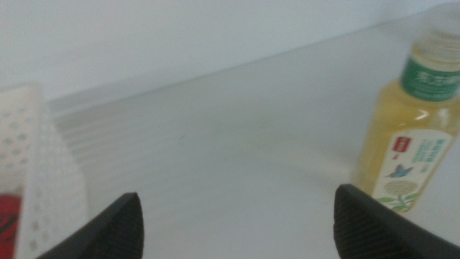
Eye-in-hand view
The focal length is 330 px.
1. Operator question: is the tea bottle at column 417, row 137 to the gripper's left in this view? Return a boolean.
false
2. The dustbin at column 36, row 165 is on the left or the right of the end effector?
left
3. how far forward along the tool axis is the tea bottle at column 417, row 137 relative to the finger tips
13.9 cm
